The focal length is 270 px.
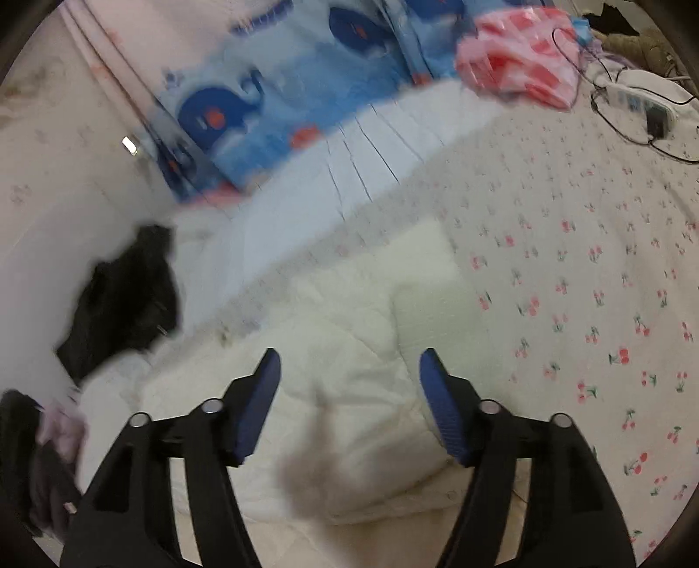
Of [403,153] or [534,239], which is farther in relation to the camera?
[403,153]

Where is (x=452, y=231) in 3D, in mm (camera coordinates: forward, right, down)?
(292, 123, -62)

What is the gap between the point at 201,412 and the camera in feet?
0.24

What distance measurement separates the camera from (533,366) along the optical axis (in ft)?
0.54

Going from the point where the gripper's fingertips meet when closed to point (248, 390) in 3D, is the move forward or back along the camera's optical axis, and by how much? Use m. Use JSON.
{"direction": "back", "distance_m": 0.036}

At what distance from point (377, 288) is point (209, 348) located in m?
0.34

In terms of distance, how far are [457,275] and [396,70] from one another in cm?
59.4

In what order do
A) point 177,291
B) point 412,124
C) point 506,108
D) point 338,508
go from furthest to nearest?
1. point 177,291
2. point 412,124
3. point 506,108
4. point 338,508

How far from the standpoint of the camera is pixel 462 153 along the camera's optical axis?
1.156 ft

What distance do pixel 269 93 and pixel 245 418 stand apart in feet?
2.28

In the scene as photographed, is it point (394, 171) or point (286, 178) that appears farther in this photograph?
point (286, 178)

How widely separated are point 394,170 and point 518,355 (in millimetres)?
339

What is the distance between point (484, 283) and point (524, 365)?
9.0 cm

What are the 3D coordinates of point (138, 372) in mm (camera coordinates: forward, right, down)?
(476, -499, 209)

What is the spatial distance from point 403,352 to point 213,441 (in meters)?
0.20

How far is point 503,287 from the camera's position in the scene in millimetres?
219

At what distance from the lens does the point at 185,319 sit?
1.771ft

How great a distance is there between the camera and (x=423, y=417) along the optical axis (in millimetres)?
197

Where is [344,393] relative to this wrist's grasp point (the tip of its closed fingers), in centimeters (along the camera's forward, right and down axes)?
(12.6, -0.3, 7.3)

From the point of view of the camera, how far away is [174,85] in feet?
1.50

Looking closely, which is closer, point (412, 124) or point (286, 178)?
point (412, 124)

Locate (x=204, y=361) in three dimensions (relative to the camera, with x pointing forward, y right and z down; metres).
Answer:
(0.435, -0.264, 0.143)

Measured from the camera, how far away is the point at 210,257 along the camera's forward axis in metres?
0.60

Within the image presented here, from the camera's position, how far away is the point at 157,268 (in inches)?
21.89

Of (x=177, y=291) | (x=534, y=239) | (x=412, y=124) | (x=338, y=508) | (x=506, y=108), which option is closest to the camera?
(x=338, y=508)

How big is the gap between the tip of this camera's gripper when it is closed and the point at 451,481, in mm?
135

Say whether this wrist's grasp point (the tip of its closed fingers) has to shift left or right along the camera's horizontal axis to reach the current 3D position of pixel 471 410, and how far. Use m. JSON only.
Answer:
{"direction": "right", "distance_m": 0.041}
